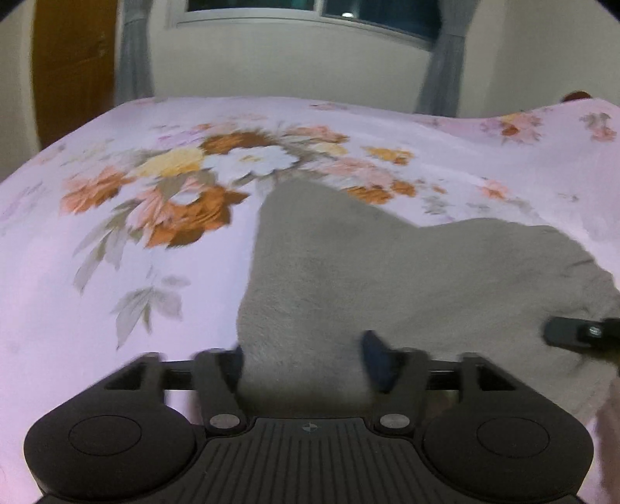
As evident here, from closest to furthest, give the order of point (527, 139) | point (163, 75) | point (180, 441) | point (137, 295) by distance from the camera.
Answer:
1. point (180, 441)
2. point (137, 295)
3. point (527, 139)
4. point (163, 75)

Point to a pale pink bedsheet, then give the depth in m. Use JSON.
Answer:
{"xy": [116, 291], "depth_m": 0.190}

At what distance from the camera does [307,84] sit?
1.463m

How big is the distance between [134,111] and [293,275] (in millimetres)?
895

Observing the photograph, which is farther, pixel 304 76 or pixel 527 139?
pixel 304 76

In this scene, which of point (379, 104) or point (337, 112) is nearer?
point (337, 112)

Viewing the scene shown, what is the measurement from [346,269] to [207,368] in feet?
0.321

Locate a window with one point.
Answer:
(310, 7)

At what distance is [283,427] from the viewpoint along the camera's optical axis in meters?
0.062

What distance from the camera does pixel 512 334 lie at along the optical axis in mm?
142

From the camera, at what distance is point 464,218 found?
0.333 metres

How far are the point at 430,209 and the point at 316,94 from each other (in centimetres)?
152.1

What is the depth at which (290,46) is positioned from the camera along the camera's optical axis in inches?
51.66

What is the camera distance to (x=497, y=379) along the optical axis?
75 mm

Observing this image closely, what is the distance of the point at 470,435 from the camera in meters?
0.052

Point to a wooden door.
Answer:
(69, 65)

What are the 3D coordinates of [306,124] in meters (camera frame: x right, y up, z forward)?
(-0.006, 0.317, 0.582)

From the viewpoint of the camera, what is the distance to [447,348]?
0.461 ft

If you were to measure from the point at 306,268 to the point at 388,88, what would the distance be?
5.961 ft

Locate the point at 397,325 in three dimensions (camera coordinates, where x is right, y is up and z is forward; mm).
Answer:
(47, -31, 148)

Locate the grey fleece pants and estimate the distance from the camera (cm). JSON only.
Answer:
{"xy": [387, 279], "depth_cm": 16.4}
